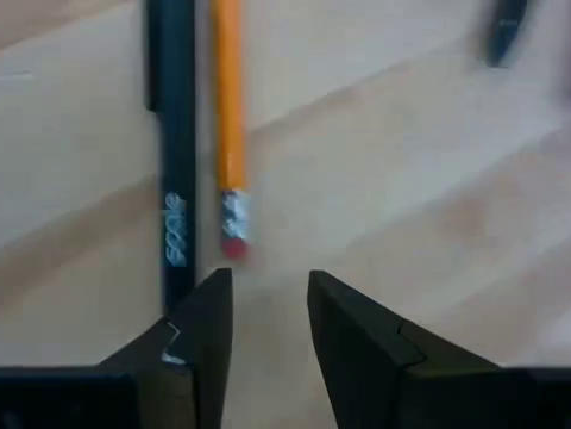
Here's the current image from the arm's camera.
Which way does the black pen near (173,142) need to move, left or right, to be horizontally centred in the photo?
Answer: right
Seen in this image, does the gripper lie left or right of the orange pencil near (231,107)?
Answer: right
